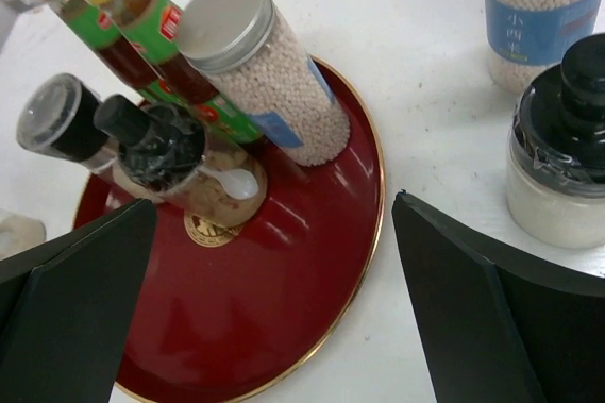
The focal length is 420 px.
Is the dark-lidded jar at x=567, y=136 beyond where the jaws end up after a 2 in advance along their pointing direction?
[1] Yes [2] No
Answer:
2
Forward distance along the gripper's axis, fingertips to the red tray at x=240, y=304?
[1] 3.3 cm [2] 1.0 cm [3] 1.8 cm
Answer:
1
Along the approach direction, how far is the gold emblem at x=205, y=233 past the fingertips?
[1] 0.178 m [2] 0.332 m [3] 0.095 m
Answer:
3
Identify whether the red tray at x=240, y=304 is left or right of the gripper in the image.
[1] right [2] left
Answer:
2
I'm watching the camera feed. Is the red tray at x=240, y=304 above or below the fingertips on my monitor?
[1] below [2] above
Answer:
1
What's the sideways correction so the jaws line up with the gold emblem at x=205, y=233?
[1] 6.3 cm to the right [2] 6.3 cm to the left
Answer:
2
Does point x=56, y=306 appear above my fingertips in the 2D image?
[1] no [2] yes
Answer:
1
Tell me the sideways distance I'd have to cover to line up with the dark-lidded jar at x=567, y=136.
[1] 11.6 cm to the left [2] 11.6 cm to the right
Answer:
2
